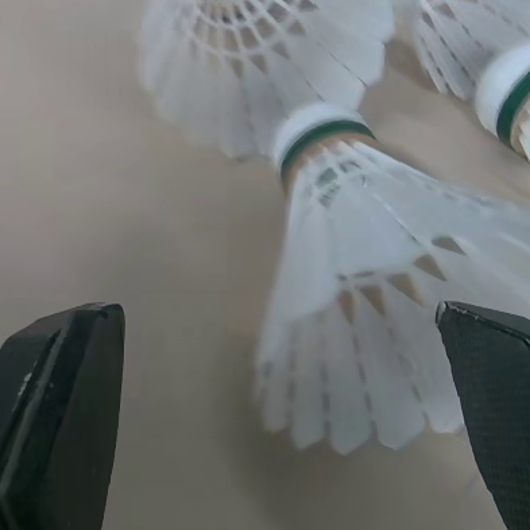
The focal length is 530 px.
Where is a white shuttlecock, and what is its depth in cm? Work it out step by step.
Location: (367, 339)
Edge pixels: (329, 440), (463, 189)
Apparent span = sqrt((463 - 329)^2 + (440 - 189)^2) = 285 px
Actual span: about 6.5 cm
Depth = focal length * actual span / apparent span = 530 * 6.5 / 285 = 12.1 cm
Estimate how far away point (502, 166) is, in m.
0.157
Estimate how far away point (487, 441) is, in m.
0.083
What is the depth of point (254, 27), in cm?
15.3
